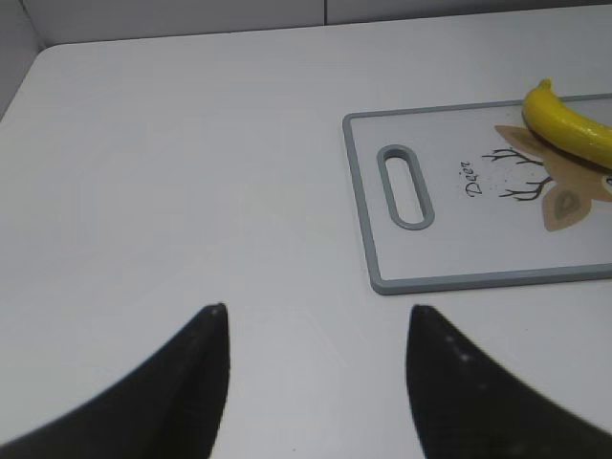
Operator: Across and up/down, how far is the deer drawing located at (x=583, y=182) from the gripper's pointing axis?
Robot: Move the gripper 0.253 metres to the right and 0.054 metres down.
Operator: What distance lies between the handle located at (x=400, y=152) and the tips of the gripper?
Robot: 0.383 metres in a straight line.
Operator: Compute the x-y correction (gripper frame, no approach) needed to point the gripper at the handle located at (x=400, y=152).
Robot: To line the gripper up with the handle located at (x=400, y=152) in its own frame, it should move 0.089 metres to the right and 0.035 metres down.
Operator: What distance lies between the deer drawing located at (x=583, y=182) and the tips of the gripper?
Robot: 0.416 metres in a straight line.
